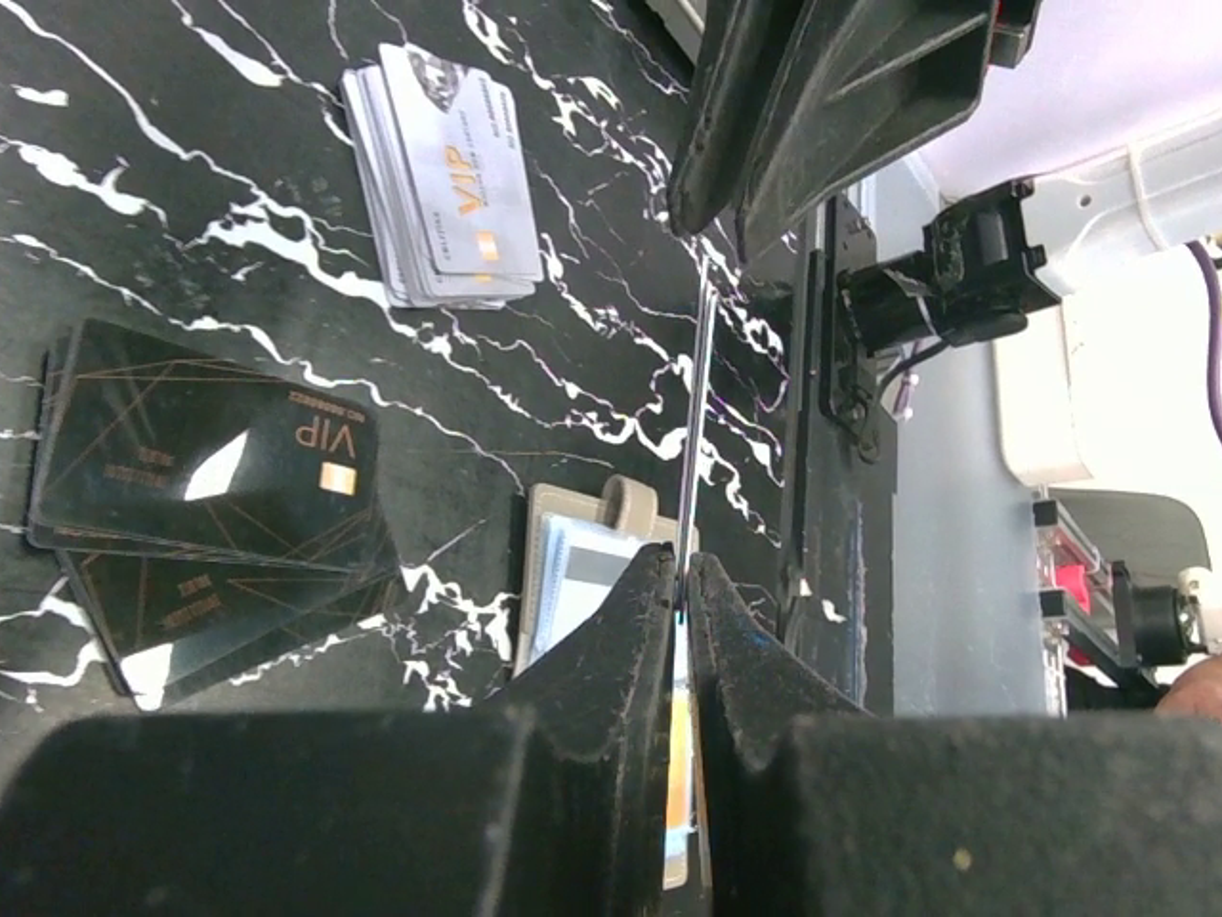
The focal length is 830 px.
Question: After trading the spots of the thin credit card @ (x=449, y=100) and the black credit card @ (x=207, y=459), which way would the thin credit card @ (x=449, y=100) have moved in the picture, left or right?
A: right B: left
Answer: B

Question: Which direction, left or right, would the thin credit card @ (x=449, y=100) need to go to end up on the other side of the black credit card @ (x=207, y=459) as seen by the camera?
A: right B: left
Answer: B

